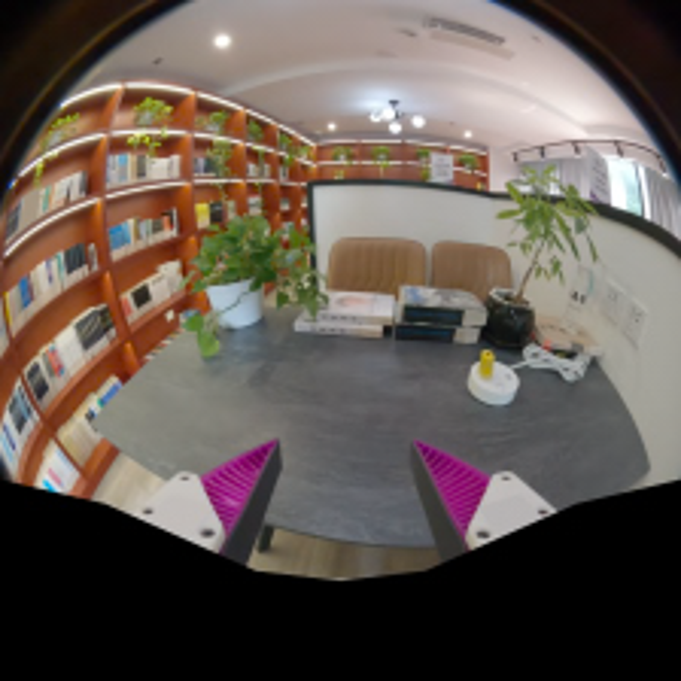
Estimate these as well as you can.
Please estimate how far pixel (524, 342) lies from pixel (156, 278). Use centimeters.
Pixel (524, 342) and pixel (156, 278) sit about 209.8 cm from each other.
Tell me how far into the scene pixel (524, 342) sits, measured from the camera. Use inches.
From the lens, pixel (524, 342) is about 21.0 in away.
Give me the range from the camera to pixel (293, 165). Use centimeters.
Seen from the camera, pixel (293, 165) lies at a depth of 342.5 cm.
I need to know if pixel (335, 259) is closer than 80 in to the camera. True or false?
true
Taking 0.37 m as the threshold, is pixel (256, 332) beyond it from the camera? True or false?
true
